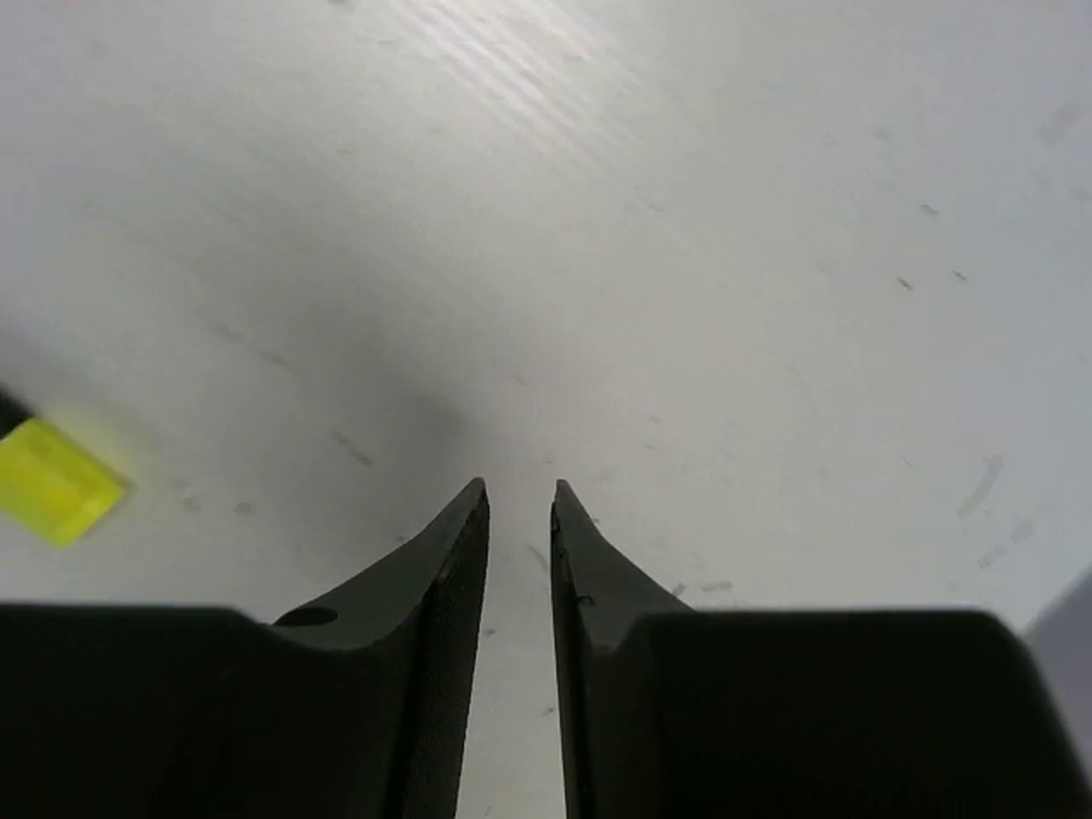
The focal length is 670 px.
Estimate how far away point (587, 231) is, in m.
0.20
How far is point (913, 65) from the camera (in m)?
0.20
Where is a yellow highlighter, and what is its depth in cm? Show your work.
Pixel: (58, 490)
Edge pixels: (10, 516), (66, 437)
Span in the image = sqrt((66 - 10)^2 + (516 - 437)^2) = 97 px
Real span ≈ 2.7 cm
Depth = focal length * real span / span in the image = 670 * 2.7 / 97 = 18.6 cm
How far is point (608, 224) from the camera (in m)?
0.20
